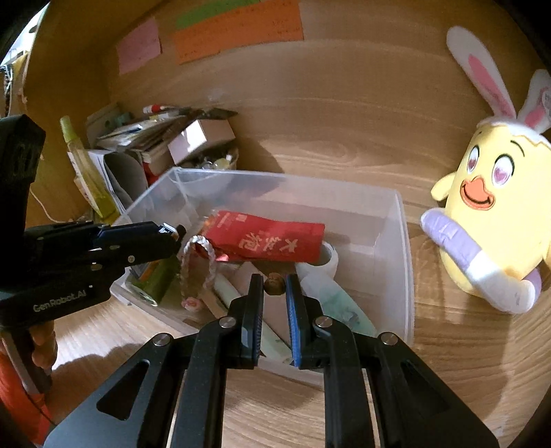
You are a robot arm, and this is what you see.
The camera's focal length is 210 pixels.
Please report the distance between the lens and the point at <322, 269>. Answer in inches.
That's 6.7 inches.
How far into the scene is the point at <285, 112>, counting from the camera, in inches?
It's 9.9 inches away.
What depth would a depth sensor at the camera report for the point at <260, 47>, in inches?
Maybe 7.7 inches.
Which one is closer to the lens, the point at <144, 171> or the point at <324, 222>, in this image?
Going with the point at <324, 222>.
